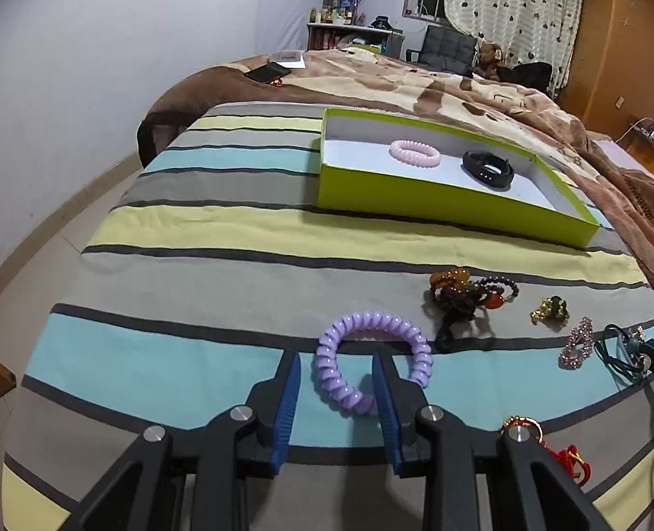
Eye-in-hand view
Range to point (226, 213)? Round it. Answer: Around 19 centimetres.
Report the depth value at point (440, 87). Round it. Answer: Around 87 centimetres.
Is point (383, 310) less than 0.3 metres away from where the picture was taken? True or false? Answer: True.
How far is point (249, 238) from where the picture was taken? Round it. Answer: Around 18 centimetres.
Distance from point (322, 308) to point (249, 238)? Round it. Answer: Around 7 centimetres.
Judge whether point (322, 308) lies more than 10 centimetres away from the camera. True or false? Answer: True.
